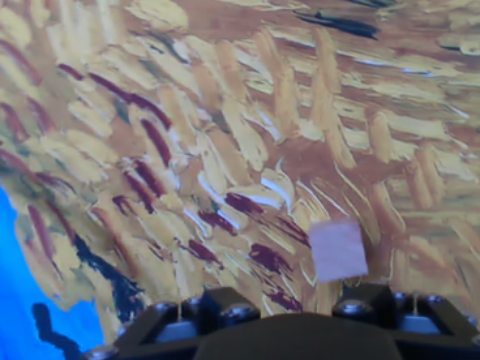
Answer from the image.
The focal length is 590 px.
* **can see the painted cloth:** True
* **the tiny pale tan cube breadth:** 0.032 meters
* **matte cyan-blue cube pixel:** Not visible
